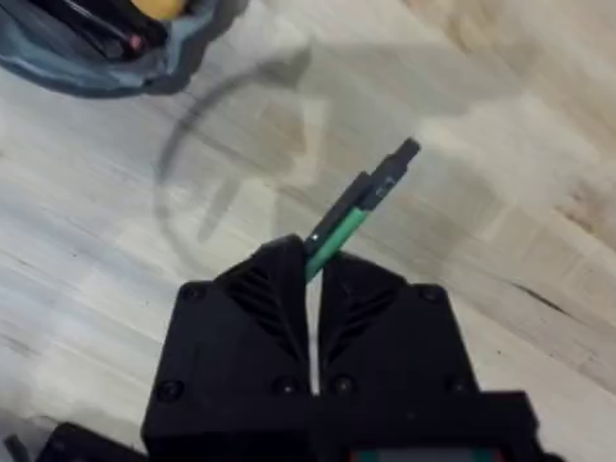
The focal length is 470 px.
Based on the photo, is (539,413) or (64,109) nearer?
(64,109)

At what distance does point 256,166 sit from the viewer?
12.05 inches

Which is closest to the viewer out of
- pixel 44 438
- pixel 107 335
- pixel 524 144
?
pixel 524 144

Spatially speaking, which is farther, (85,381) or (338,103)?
(85,381)

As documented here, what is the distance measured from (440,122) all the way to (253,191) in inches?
5.12

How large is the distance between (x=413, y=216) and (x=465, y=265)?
5.5cm

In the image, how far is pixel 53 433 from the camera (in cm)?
36.1

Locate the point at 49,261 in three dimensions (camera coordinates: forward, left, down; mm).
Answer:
(321, 177, 21)

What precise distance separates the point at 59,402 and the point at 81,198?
16.6cm

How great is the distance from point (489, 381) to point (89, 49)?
1.185 ft

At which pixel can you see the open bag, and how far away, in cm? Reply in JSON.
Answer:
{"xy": [86, 46], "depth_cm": 24.6}

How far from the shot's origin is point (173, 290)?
333mm

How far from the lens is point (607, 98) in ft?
0.992

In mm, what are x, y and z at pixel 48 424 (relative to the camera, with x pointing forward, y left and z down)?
(367, 202, 150)

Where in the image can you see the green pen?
(358,209)

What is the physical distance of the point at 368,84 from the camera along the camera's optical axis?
0.292 meters

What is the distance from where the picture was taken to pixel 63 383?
13.95 inches

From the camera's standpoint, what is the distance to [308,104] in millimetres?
294

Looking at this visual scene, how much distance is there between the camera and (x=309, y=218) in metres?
0.320
